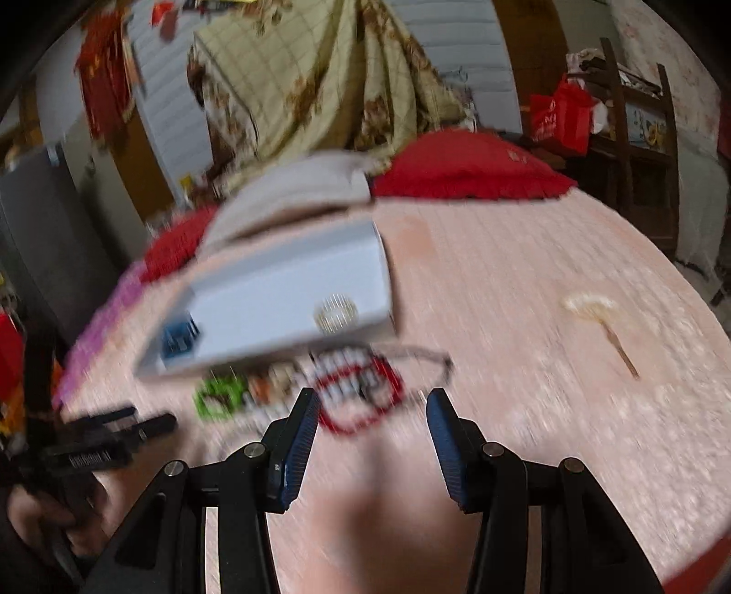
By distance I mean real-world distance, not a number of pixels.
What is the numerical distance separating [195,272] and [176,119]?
1.034m

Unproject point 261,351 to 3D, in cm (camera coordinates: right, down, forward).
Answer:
(-8.6, 2.3, 21.5)

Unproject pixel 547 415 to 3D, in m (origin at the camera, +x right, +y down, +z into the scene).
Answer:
(0.109, 0.056, 0.139)

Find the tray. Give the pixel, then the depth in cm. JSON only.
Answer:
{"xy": [274, 293], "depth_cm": 32.2}

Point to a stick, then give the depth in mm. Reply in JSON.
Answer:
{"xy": [599, 320], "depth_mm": 171}

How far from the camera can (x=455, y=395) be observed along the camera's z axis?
17.0cm

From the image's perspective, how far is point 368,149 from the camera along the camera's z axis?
84.6 cm

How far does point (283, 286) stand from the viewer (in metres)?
0.328

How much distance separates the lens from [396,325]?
0.230m

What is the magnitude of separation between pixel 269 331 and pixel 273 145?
87.8 centimetres

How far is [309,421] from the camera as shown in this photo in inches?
3.90

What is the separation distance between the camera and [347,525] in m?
0.126

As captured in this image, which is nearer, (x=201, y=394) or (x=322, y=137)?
(x=201, y=394)

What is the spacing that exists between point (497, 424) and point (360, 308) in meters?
0.157

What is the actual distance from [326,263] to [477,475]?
30.7 cm

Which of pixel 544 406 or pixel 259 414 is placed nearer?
pixel 544 406

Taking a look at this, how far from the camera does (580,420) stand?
0.419ft

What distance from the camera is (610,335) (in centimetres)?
15.8

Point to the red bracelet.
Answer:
(361, 402)

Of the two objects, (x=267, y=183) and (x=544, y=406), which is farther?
(x=267, y=183)
